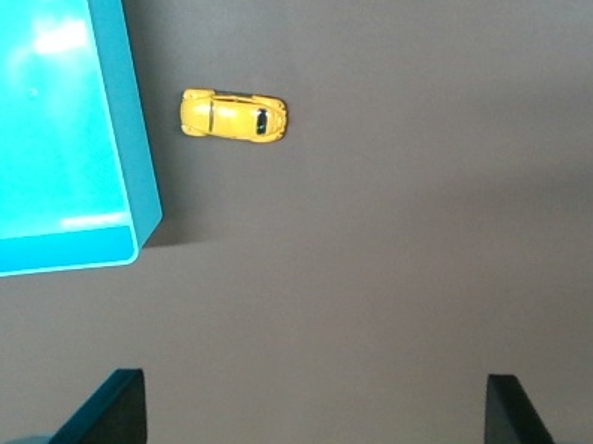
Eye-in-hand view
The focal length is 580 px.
[request] Looking at this photo, what's the depth of the yellow beetle car? Use a full sentence.
[reply] The yellow beetle car lies at roughly 571 mm from the camera.
[request] Estimate how far from the lens the spot at (345,393) is. Use a full sentence.
[reply] The distance from the camera to the spot at (345,393) is 687 mm.
[request] Is a teal bin in the frame? Return a boolean.
[reply] True
